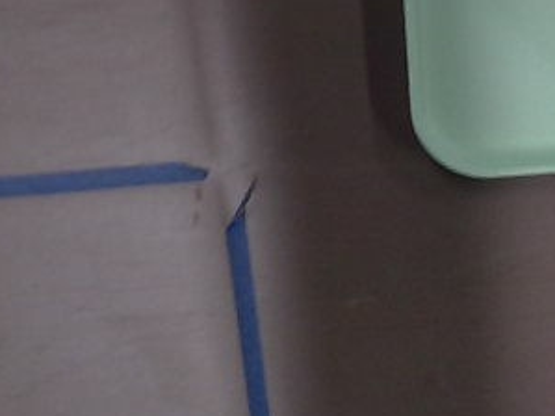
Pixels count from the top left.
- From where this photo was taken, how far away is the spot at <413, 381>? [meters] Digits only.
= 0.432
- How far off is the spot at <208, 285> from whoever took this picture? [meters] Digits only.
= 0.418
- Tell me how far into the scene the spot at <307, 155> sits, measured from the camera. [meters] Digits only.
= 0.393
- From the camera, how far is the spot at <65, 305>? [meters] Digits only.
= 0.424
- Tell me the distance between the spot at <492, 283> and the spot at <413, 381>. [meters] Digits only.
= 0.065
